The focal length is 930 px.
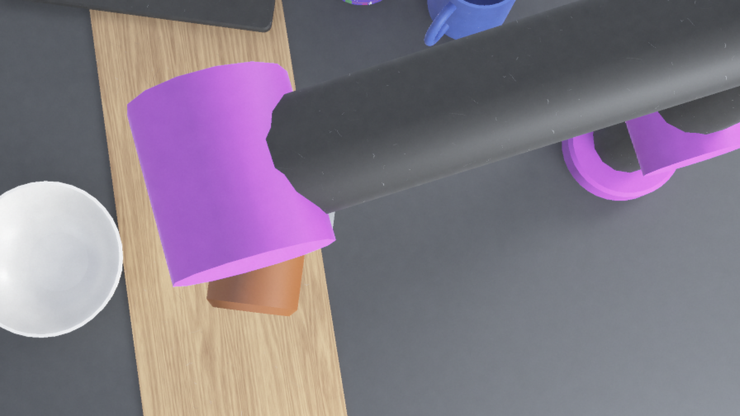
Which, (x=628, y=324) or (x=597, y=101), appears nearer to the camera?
(x=597, y=101)

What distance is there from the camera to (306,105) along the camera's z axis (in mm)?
482

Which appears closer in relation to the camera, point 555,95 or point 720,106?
point 555,95

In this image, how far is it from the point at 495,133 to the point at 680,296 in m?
0.577

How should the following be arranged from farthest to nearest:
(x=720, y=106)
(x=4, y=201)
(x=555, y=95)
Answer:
(x=4, y=201) > (x=720, y=106) > (x=555, y=95)

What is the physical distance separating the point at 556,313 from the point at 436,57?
0.545m

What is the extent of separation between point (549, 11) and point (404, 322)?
52.6 centimetres

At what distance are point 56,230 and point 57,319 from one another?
0.092 m

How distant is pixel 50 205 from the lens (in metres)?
0.947

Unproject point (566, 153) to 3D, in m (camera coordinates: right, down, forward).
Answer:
(0.204, -0.057, 0.973)

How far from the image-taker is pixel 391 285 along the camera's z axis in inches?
38.05

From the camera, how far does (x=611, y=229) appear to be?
98.1 cm

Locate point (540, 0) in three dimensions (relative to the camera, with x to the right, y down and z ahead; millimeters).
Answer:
(184, -225, 1009)

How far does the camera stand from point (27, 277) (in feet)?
3.118

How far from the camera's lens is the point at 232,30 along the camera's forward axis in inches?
39.02

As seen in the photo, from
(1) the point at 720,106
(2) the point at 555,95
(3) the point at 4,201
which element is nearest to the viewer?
(2) the point at 555,95

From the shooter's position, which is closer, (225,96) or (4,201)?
(225,96)

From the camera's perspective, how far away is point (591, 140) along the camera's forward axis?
95.6cm

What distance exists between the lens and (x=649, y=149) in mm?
792

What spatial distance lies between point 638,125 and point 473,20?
21.7cm

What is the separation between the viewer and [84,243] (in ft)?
3.139

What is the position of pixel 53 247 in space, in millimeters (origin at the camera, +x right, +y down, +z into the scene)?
(-324, 40, 956)

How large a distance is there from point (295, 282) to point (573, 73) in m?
0.362
